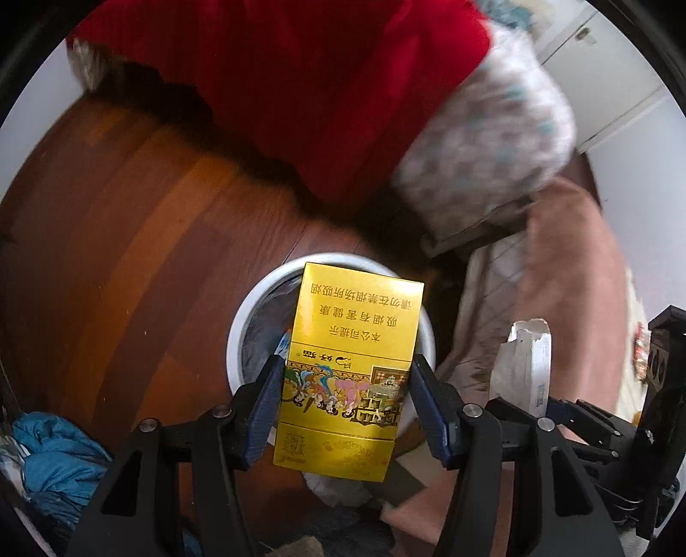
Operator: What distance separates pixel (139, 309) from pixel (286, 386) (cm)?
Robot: About 57 centimeters, straight-line.
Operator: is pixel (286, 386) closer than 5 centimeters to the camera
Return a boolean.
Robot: False
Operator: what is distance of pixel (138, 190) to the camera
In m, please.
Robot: 0.50 meters, roughly.
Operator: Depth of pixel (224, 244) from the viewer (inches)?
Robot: I'd say 21 inches.
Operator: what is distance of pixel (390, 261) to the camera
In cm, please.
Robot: That's 64 centimeters.
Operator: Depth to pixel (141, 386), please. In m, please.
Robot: Close to 0.43 meters.
